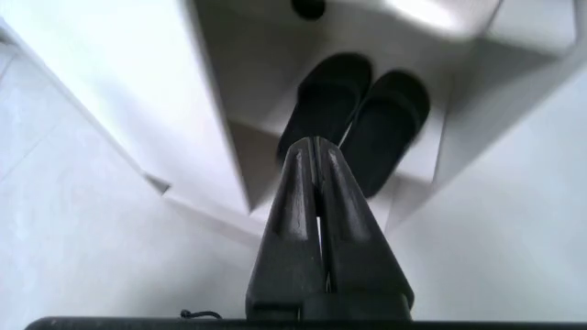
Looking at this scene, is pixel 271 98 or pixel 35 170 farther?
pixel 35 170

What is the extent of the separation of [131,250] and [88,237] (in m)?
0.124

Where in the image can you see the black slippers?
(358,115)

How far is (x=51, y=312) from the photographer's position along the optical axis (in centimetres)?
65.2

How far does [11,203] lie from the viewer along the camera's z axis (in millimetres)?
794

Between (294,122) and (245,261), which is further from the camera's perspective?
(245,261)

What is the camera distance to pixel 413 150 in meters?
0.381

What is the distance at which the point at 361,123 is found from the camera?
1.224ft

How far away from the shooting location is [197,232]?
2.307 feet

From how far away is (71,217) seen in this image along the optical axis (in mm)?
760

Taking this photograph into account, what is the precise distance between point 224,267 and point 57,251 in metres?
0.422

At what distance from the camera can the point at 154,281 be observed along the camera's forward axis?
673mm

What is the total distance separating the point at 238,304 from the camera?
636 millimetres

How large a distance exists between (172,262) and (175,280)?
4.1cm

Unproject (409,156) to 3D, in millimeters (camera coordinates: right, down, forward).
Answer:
(149, -10, 379)

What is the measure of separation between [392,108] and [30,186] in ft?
3.183

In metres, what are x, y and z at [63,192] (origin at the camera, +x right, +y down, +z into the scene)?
(-0.623, 0.077, 0.800)
